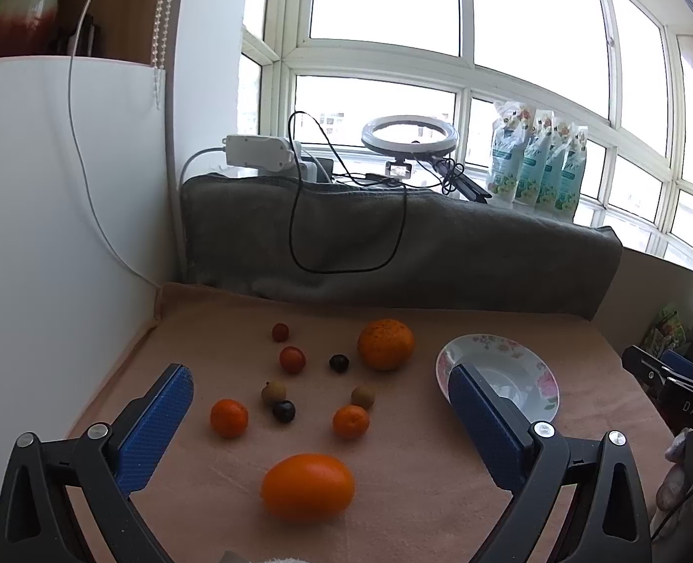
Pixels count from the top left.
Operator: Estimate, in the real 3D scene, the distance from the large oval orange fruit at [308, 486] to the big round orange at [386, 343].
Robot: ~20cm
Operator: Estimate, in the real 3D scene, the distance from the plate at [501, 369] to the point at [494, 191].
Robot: ~40cm
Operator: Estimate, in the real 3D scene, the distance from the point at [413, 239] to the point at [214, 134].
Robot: ~43cm
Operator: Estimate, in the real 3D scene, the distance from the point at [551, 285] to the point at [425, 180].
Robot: ~32cm
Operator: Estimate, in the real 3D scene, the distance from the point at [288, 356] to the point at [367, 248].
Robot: ~19cm
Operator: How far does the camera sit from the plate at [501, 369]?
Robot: ~38cm
